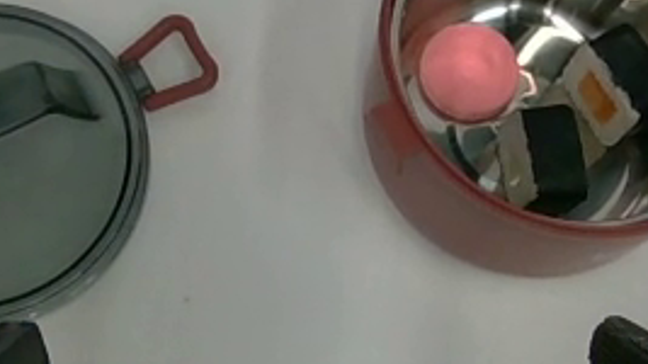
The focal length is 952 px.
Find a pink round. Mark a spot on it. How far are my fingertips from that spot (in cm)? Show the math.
Where the fingertips would meet: at (309, 344), depth: about 14.9 cm
Pink round: at (467, 71), depth: about 42.0 cm
Forward = object depth - fingertip depth = 42.0 - 14.9 = 27.1 cm
Right of the fingertips: about 7.1 cm
Down from the fingertips: about -8.6 cm
Total distance = sqrt(forward^2 + right^2 + down^2) = sqrt(27.1^2 + 7.1^2 + (-8.6)^2) = 29.3 cm
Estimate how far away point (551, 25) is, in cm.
41.8
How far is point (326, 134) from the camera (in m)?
0.422
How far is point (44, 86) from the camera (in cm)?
37.6
